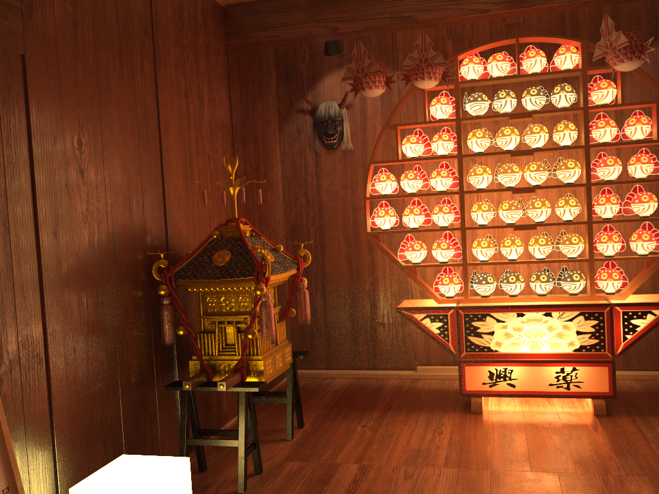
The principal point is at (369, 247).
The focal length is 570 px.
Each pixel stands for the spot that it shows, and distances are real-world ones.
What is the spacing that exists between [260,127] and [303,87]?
0.53 meters

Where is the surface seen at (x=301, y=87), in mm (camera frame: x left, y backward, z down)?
(512, -4292, -1207)

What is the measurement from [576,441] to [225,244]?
78.2 inches

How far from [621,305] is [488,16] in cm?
180

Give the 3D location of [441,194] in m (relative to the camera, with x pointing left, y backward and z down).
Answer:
(-0.44, -3.49, -0.32)

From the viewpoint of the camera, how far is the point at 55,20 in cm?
214

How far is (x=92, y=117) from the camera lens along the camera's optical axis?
91.1 inches

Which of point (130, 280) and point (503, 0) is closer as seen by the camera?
point (130, 280)

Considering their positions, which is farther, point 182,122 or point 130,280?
point 182,122

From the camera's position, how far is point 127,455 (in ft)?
7.02

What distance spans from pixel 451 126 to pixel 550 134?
684mm

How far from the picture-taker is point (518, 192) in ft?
11.1

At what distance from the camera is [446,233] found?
361cm

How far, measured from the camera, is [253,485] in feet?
8.32

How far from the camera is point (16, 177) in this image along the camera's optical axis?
76.1 inches

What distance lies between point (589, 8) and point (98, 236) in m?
3.38

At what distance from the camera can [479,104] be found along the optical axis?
3.41m

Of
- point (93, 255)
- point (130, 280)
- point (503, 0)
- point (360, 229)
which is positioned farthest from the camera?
point (360, 229)

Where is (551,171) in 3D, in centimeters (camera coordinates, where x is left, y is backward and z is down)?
(-109, -340, -45)

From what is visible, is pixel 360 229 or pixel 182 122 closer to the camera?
pixel 182 122

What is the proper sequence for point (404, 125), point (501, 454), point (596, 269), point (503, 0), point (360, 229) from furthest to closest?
point (360, 229)
point (596, 269)
point (404, 125)
point (503, 0)
point (501, 454)

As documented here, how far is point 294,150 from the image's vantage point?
4.33m

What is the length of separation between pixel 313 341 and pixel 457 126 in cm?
199
